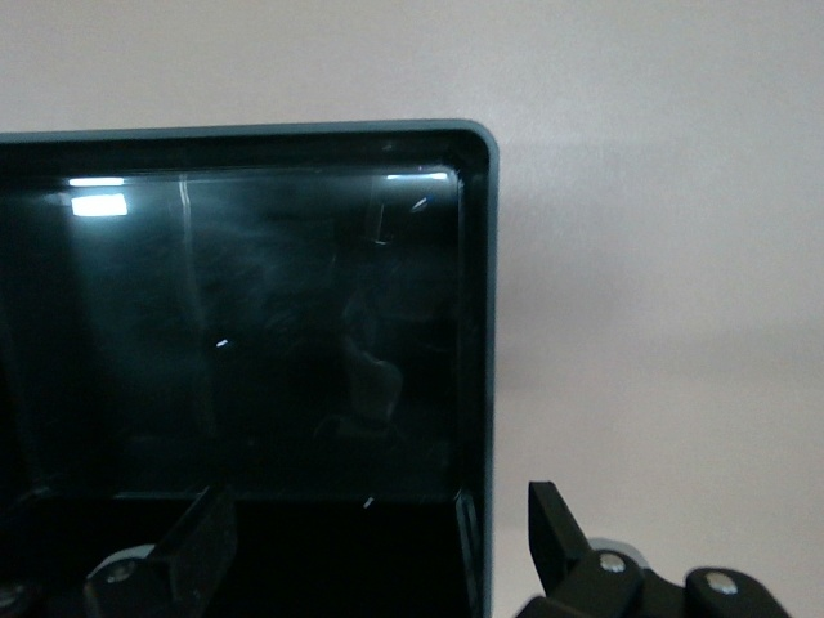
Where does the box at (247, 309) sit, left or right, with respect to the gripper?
Left
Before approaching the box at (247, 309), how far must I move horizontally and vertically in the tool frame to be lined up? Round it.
Left: 0.09m, then up: 0.04m
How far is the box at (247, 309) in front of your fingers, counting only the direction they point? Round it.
About 0.16m
